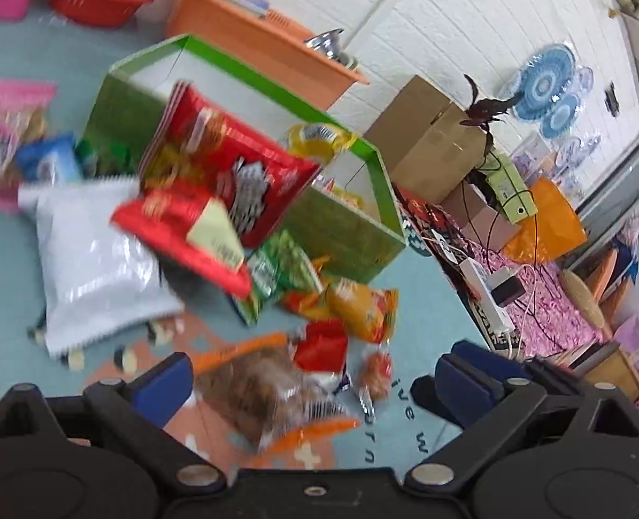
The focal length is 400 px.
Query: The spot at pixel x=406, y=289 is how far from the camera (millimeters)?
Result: 432
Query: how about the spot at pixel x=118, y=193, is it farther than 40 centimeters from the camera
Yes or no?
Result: no
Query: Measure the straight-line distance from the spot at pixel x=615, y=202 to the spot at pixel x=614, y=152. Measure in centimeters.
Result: 63.6
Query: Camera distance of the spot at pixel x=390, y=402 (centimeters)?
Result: 28.7
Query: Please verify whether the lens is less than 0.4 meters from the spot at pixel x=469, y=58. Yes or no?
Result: no
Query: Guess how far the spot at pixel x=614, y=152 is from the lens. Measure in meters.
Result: 1.592
